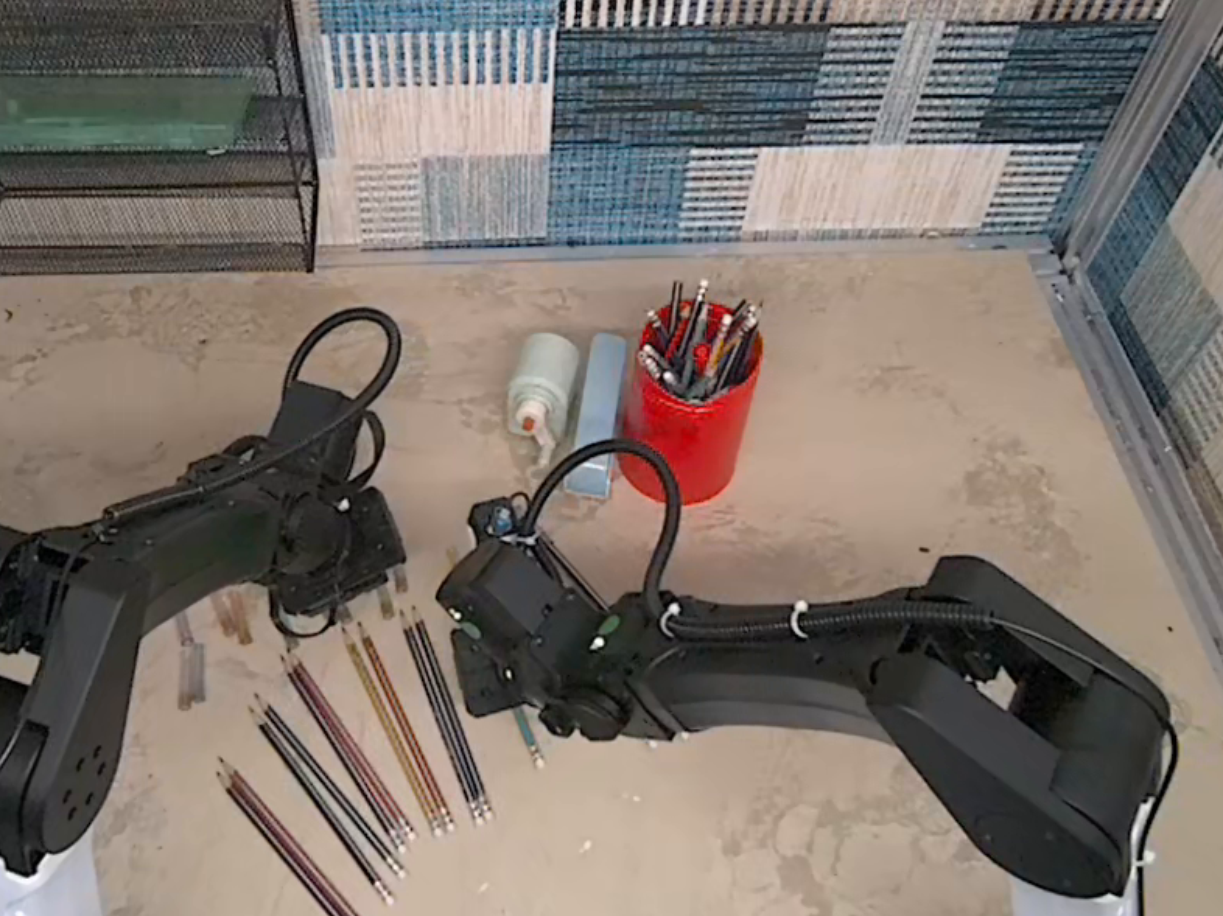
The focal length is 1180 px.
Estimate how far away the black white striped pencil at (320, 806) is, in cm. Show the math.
Physical span ≈ 18.0 cm
Opposite edges: (250, 709), (391, 902)
Apparent span = √((391 - 250)² + (902 - 709)²) = 239 px
Depth = focal length · physical span / apparent span = 1180 · 18.0 / 239 = 88.9 cm
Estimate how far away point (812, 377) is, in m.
1.131
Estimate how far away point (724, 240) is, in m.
1.271
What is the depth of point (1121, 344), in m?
1.207
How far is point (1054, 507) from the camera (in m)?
1.035
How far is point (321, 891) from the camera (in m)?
0.831
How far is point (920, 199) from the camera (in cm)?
123.7
